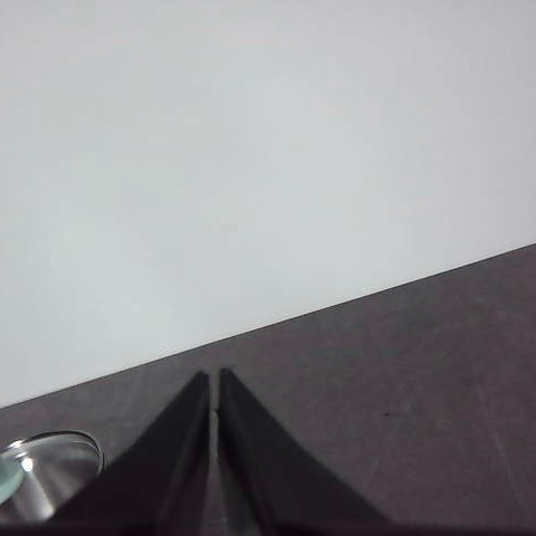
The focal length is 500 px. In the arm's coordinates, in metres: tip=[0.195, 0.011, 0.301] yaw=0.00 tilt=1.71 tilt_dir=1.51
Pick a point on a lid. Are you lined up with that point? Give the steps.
Lid: pixel (19, 485)
Going straight down, the gripper lands: below the image
Offset right in the image ≈ -0.190 m
Offset up in the image ≈ 0.200 m
Image right, in the arm's axes = (cos(yaw), sin(yaw)) = (cos(0.00), sin(0.00)) = (1.000, 0.000)
Image up, in the arm's axes = (-sin(yaw), cos(yaw)) = (0.000, 1.000)
Move = offset right × image right + offset up × image up = -0.190 × (1.000, 0.000) + 0.200 × (0.000, 1.000) = (-0.190, 0.200) m
Target = tip + move = (0.195, 0.011) + (-0.190, 0.200) = (0.005, 0.211) m
Distance to move = √((-0.190)² + 0.200²) = 0.276 m
Lined up (within 0.02 m)? 0.276 ≥ 0.02, so no
